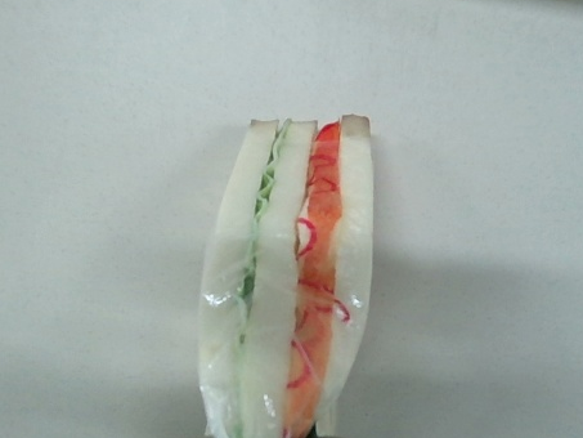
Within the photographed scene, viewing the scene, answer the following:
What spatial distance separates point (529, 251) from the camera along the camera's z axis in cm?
22.2

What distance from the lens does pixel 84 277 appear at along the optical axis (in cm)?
22.5

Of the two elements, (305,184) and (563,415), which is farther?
(563,415)

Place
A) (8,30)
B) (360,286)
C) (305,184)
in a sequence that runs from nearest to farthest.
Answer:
(360,286)
(305,184)
(8,30)

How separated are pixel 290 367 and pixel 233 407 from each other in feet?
0.056

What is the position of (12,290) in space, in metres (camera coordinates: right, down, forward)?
(-0.125, 0.032, 0.226)

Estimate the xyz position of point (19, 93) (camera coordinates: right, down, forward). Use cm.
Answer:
(-11.3, -5.2, 21.6)

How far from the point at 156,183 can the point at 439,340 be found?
0.146 meters

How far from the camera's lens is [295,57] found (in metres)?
0.214

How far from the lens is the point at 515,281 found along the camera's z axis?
224 millimetres

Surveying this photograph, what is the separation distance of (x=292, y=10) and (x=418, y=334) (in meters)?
0.151

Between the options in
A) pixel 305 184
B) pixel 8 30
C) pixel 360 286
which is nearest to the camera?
pixel 360 286

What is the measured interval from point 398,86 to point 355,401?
14.4cm

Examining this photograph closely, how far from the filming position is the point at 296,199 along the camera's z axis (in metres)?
0.155

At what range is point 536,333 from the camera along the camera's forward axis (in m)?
0.227

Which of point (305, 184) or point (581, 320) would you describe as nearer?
point (305, 184)

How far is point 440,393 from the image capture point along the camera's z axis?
230mm

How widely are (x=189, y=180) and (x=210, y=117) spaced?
0.028 m

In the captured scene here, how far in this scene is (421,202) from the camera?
0.220 meters

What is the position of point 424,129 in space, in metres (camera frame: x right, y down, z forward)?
(0.057, -0.038, 0.216)

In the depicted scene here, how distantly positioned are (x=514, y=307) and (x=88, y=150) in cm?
20.3

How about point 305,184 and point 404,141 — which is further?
point 404,141

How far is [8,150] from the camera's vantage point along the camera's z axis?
0.718ft
